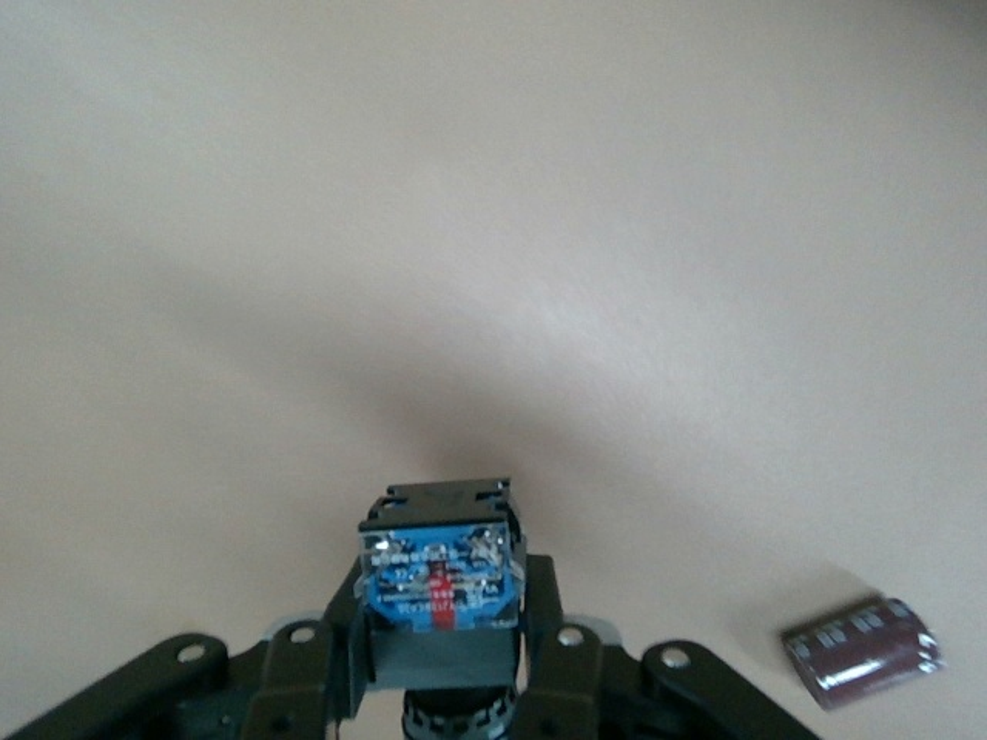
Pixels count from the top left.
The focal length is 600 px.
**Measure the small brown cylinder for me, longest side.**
It's about 5.5 cm long.

